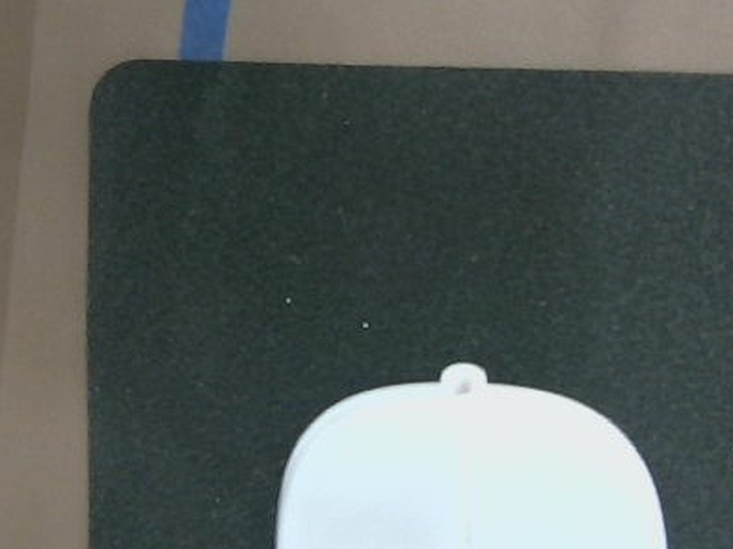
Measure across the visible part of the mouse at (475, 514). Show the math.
Actual span ~ 6.3 cm
Opposite edges: (276, 514), (663, 514)
Span in the image = 663 - 276 = 387 px
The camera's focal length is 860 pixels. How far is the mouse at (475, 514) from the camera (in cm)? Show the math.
Distance = focal length * actual span / span in the image = 860 * 6.3 / 387 = 14.0 cm
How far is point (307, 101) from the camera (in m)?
0.192
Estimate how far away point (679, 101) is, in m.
0.193
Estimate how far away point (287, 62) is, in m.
0.192
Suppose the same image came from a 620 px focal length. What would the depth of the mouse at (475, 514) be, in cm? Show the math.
Distance = focal length * actual span / span in the image = 620 * 6.3 / 387 = 10.1 cm
